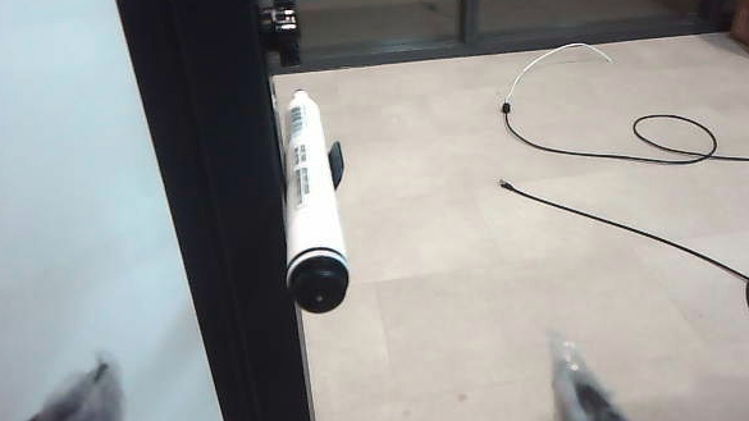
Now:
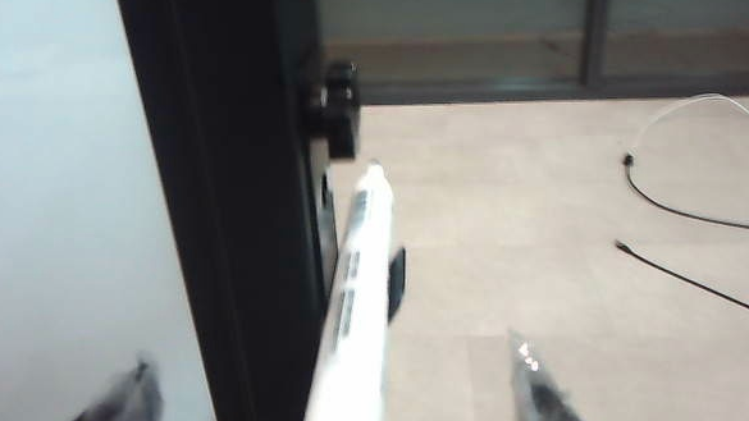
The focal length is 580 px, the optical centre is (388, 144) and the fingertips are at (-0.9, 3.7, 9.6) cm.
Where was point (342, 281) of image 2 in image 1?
[294, 165]
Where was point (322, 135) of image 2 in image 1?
[274, 48]
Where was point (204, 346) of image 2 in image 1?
[183, 237]
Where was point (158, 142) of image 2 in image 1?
[137, 59]
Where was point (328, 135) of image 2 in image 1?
[279, 48]
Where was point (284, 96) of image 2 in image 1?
[249, 10]
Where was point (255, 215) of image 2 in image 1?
[228, 110]
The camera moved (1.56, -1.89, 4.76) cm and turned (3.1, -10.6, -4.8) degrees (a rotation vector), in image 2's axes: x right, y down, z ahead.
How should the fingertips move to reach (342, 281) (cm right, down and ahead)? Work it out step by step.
Match in image 1: (294, 165)
Lens distortion: small
Without the rotation = (294, 165) rotated by (-3.1, 10.6, 4.8) degrees = (399, 193)
Shift in y = 193 - 281 = -88 px
Pixels from centre = 193 - 144 = 49 px
Depth = (focal length · move down - pixels from centre · move ahead) / shift = (580 · (-1.89) - 49 · 4.76) / (-88) = (-1096.2 - 233.24) / (-88) = -1329.44 / (-88) = 15.1 cm
Right of the camera = (x - centre x) · depth / focal length = (342 - 388) · 15.1 / 580 = -1.2 cm
Down from the camera = (y - centre y) · depth / focal length = (281 - 144) · 15.1 / 580 = 3.6 cm
Offset = (right, down, depth) - fingertips = (-1.2, 3.6, 15.1) - (-0.9, 3.7, 9.6) = (-0.3, -0.1, 5.5) cm
Would the fingertips close on that exact spot? no
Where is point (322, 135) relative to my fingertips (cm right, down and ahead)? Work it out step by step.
Match in image 1: (274, 48)
Lens distortion: small
Without the rotation = (274, 48) rotated by (-3.1, 10.6, 4.8) degrees = (390, 77)
Shift in x = 390 - 322 = 68 px
Pixels from centre = 390 - 388 = 2 px
Depth = (focal length · move right - pixels from centre · move ahead) / shift = (580 · 1.56 - 2 · 4.76) / 68 = (904.8 - 9.52) / 68 = 895.28 / 68 = 13.2 cm
Right of the camera = (x - centre x) · depth / focal length = (322 - 388) · 13.2 / 580 = -1.5 cm
Down from the camera = (y - centre y) · depth / focal length = (135 - 144) · 13.2 / 580 = -0.2 cm
Offset = (right, down, depth) - fingertips = (-1.5, -0.2, 13.2) - (-0.9, 3.7, 9.6) = (-0.6, -3.9, 3.6) cm
Would the fingertips close on that exact spot? no
